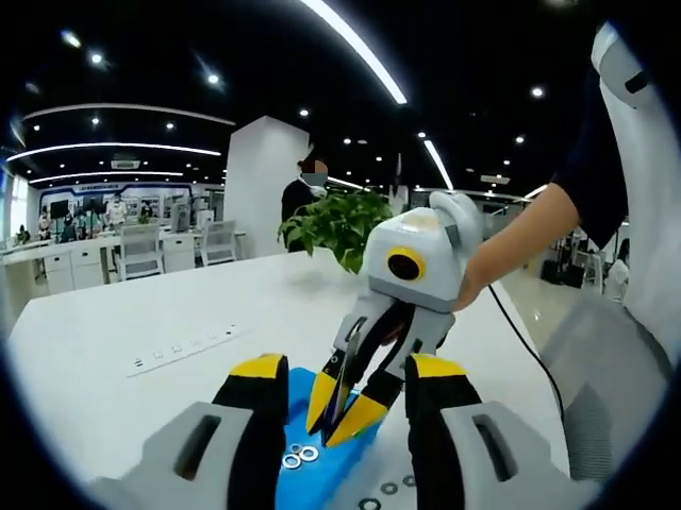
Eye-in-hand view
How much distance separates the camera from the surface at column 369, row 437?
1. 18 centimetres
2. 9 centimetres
1
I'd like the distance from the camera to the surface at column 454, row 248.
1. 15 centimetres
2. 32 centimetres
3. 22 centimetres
1
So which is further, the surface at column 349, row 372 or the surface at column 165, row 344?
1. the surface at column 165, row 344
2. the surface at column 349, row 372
1
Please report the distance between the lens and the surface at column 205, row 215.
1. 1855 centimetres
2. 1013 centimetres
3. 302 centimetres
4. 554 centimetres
3
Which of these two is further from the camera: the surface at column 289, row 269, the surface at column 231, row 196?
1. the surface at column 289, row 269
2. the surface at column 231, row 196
2
